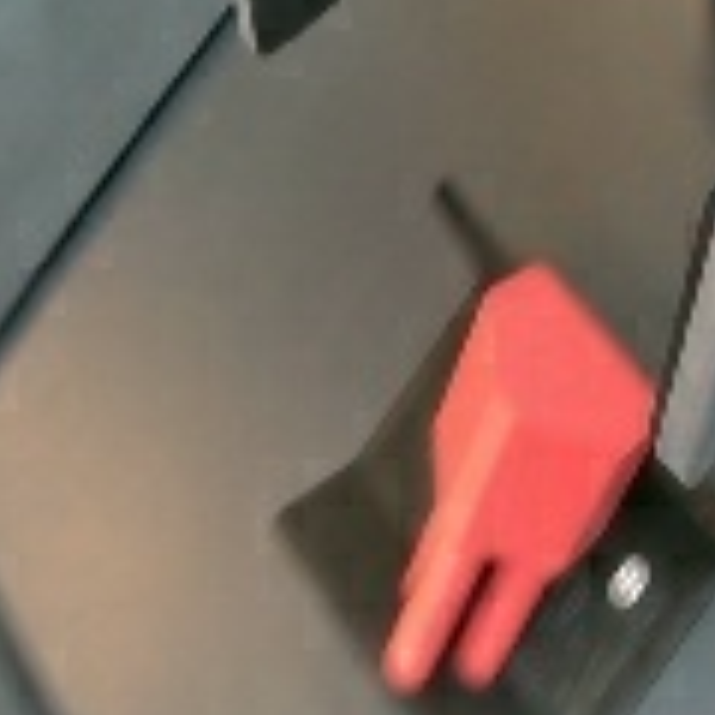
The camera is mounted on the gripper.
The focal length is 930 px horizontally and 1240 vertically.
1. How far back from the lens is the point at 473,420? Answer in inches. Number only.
10.0
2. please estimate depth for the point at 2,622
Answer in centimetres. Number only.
40.4
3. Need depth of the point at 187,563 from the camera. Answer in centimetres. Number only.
37.9
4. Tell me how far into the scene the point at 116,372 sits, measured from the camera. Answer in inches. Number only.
16.0
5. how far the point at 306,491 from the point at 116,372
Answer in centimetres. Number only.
11.3
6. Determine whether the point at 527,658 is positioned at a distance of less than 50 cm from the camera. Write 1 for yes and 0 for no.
1
